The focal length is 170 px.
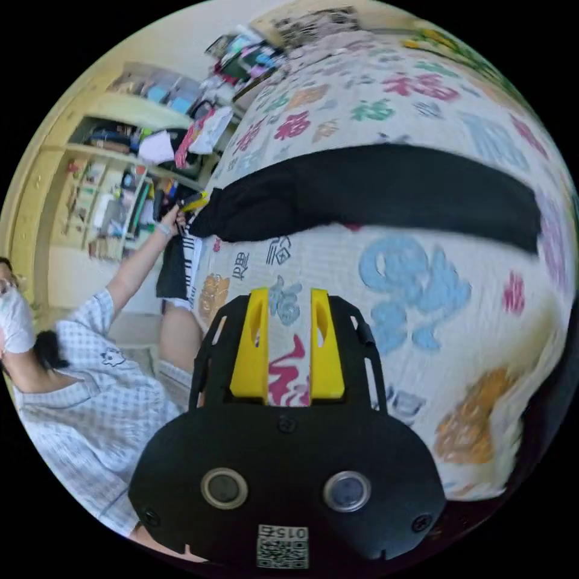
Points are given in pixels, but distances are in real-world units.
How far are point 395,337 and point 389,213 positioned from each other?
0.152m

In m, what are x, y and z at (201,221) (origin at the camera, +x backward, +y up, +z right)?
(-0.457, 0.227, -0.276)

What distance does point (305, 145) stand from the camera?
0.283 m

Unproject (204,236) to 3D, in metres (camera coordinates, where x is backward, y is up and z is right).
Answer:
(-0.478, 0.183, -0.273)

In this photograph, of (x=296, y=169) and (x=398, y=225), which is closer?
(x=398, y=225)

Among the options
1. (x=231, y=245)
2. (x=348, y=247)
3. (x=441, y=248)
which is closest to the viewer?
(x=441, y=248)

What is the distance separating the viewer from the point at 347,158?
0.212m

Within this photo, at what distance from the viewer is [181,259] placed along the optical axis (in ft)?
1.722

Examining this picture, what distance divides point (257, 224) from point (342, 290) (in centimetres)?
22.2

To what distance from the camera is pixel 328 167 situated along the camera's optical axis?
0.230m

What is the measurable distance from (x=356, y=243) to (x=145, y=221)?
8.099 feet

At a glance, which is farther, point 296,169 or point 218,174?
point 218,174

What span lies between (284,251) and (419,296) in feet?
0.716

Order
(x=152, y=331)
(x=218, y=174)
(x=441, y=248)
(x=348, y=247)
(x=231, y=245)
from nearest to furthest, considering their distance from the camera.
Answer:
1. (x=441, y=248)
2. (x=348, y=247)
3. (x=231, y=245)
4. (x=218, y=174)
5. (x=152, y=331)

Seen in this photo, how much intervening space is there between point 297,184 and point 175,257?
1.657ft

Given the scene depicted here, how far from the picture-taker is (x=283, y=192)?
287 mm

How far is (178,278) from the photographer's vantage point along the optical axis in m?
0.534

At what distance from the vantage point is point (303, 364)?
0.807 feet

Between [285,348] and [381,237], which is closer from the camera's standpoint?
[381,237]

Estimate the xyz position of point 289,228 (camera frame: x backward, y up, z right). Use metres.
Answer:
(-0.280, 0.114, -0.003)

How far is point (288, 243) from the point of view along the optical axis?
0.286 metres

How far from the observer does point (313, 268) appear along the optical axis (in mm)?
250

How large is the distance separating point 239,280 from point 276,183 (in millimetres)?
220
